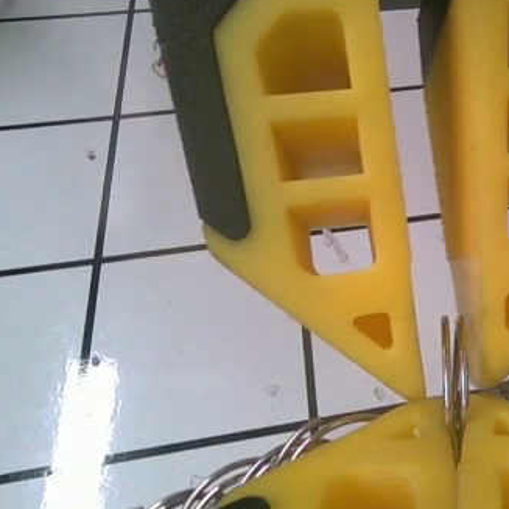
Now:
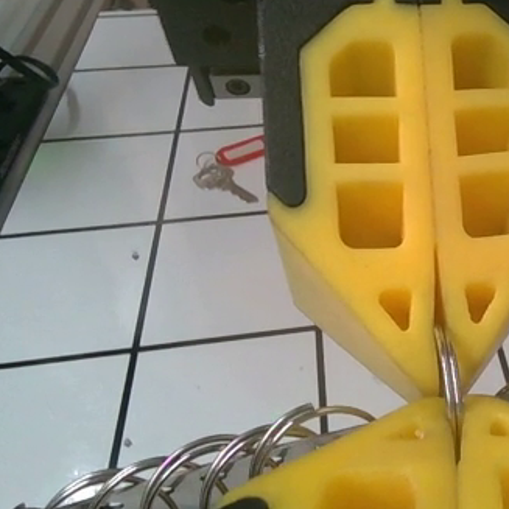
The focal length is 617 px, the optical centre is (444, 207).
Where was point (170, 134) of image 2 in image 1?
[123, 15]
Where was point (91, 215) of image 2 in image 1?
[38, 109]
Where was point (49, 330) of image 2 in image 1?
[0, 240]
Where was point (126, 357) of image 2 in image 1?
[89, 269]
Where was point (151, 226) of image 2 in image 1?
[107, 122]
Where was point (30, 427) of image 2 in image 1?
out of view
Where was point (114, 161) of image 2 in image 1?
[60, 46]
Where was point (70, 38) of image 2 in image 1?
out of view
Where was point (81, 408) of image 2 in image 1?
[43, 325]
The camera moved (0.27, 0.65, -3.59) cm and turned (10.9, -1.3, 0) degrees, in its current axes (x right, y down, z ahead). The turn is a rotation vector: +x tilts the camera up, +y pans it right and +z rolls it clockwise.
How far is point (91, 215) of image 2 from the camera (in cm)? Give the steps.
Same point in image 1: (38, 109)
Lens distortion: too large to triangulate
Depth by eye ≈ 40.8 cm
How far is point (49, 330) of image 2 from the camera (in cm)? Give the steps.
Same point in image 1: (0, 240)
Lens distortion: too large to triangulate
Depth by eye ≈ 34.2 cm
